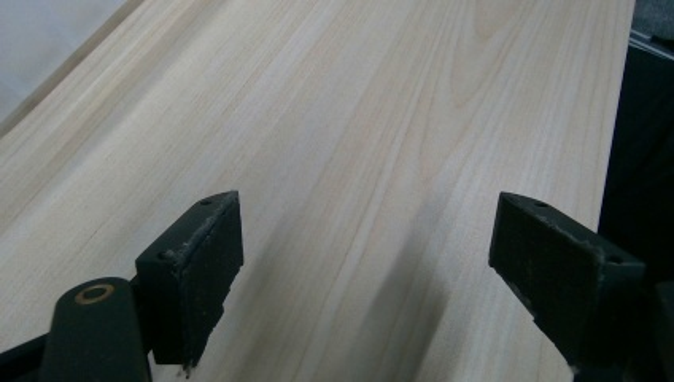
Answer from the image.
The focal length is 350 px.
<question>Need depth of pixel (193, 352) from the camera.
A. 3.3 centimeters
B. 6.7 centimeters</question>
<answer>B</answer>
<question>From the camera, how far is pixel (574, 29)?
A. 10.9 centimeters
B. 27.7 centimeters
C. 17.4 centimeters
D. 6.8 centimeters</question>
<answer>C</answer>
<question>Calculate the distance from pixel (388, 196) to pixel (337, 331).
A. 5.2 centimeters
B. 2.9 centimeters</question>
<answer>A</answer>
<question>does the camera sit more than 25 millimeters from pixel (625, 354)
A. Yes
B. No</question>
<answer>A</answer>
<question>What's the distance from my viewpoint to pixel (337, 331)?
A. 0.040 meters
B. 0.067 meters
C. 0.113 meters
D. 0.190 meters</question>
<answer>C</answer>
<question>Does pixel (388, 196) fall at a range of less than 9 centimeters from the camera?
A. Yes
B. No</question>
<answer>B</answer>
